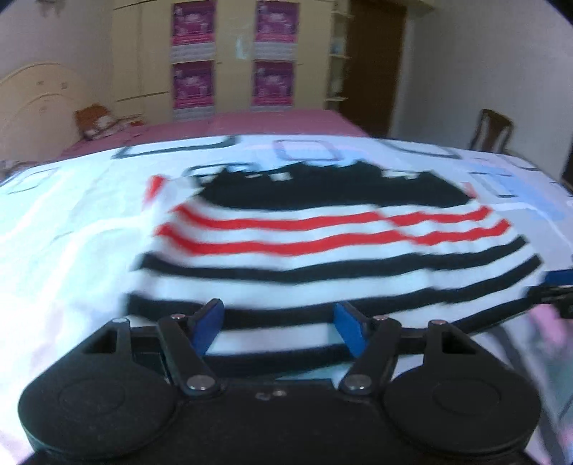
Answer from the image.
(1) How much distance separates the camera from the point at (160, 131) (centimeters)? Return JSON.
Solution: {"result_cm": 153.9}
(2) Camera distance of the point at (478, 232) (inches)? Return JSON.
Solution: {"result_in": 9.1}
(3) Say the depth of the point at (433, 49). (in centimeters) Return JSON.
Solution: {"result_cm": 202.1}
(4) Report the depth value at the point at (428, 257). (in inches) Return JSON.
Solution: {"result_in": 7.7}
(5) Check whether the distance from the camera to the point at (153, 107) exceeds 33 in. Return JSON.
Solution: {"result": true}
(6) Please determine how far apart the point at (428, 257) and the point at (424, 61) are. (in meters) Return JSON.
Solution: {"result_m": 3.323}
